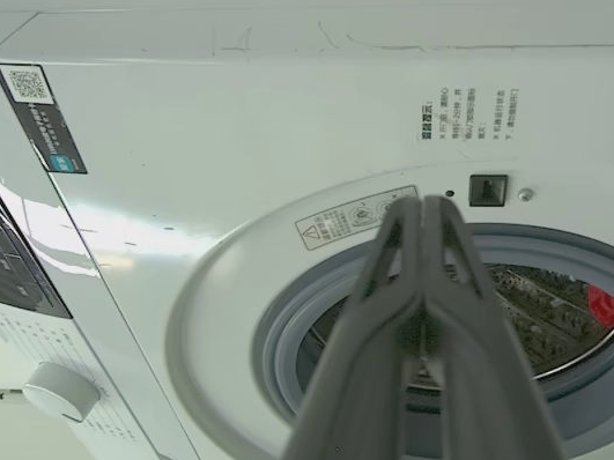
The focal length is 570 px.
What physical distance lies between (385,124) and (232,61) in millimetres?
77

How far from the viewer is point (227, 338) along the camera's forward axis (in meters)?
0.453

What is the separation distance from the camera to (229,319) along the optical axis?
0.436m

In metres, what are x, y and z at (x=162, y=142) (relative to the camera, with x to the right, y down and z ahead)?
(-0.073, -0.046, 0.309)

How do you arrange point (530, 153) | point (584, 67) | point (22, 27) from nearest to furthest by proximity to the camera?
point (584, 67) < point (530, 153) < point (22, 27)

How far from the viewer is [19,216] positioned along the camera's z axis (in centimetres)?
37.1

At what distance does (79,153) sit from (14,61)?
0.054 m

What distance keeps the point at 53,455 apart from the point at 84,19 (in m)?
1.443

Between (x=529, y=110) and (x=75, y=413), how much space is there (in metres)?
0.422

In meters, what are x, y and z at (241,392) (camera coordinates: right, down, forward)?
(-0.053, 0.134, 0.506)

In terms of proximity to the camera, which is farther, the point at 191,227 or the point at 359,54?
the point at 191,227

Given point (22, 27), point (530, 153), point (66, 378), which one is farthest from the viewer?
point (66, 378)

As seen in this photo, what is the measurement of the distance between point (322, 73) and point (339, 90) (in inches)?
0.46

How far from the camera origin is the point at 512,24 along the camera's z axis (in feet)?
0.846

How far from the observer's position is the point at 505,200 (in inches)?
12.84

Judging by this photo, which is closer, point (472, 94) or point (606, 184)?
point (472, 94)

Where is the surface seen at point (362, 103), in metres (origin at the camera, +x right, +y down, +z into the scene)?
(0.026, -0.062, 0.273)

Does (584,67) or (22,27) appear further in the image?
(22,27)

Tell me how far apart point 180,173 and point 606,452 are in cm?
47.3

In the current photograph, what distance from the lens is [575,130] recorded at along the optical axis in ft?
0.862

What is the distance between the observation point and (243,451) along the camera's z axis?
0.569m

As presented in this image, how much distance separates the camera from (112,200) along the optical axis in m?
0.345

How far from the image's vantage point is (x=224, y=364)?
1.572 feet
